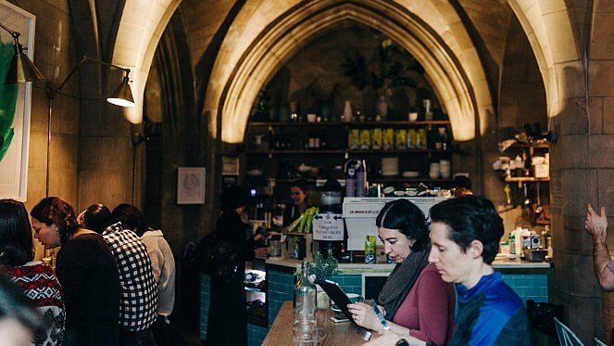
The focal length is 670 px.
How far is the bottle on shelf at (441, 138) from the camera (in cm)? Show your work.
Endpoints: (444, 126), (440, 150)
Actual size ≈ 36.0 cm
Apparent size = √((444 - 440)² + (150 - 126)²) = 24 px
Distance = focal length · actual size / apparent size = 670 · 36.0 / 24 = 1005.0 cm
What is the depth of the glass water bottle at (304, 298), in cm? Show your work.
Endpoints: (305, 261), (305, 345)
Actual size ≈ 38.4 cm
Apparent size = 345 - 261 = 84 px
Distance = focal length · actual size / apparent size = 670 · 38.4 / 84 = 306.3 cm
